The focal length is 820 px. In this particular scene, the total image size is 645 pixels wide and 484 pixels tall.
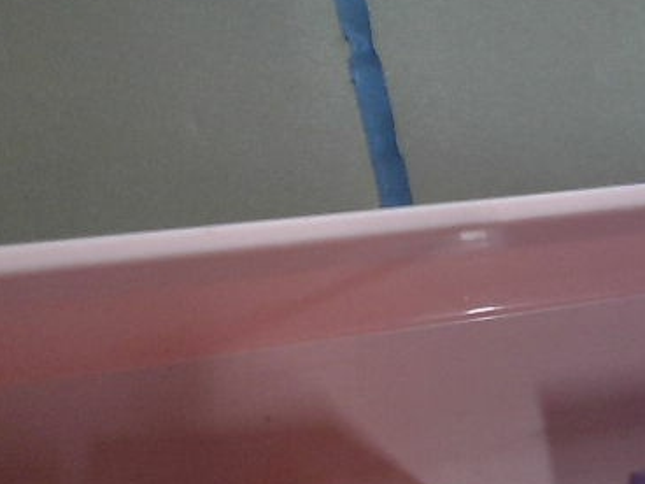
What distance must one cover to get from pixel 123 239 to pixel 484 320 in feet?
0.45

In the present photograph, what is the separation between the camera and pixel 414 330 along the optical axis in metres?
0.23

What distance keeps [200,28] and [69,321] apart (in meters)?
0.12

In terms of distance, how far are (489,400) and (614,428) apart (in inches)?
1.55

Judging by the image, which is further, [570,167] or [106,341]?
[570,167]

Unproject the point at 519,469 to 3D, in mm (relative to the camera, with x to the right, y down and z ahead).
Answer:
(56, 65, 226)

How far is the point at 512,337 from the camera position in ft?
0.77

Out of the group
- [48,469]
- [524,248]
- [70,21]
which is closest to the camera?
[524,248]

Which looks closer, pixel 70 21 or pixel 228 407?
pixel 228 407

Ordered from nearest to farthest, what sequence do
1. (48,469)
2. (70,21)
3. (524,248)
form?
(524,248)
(48,469)
(70,21)

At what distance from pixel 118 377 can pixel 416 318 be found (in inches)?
3.16

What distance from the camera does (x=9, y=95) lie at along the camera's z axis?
0.23 meters

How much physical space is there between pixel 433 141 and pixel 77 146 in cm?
10.2

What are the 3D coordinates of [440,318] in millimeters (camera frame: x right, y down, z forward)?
(33, 22, 228)

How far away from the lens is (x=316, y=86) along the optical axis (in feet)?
0.80

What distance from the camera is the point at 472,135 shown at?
24.9cm

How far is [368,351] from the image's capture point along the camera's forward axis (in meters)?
0.23

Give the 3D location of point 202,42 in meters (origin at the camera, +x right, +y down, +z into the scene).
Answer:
(-0.034, -0.057, 0.243)

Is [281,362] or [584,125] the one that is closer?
[281,362]

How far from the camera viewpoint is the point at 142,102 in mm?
236

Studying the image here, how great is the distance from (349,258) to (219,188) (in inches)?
3.89

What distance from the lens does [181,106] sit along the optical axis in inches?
9.34

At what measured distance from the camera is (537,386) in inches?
9.13
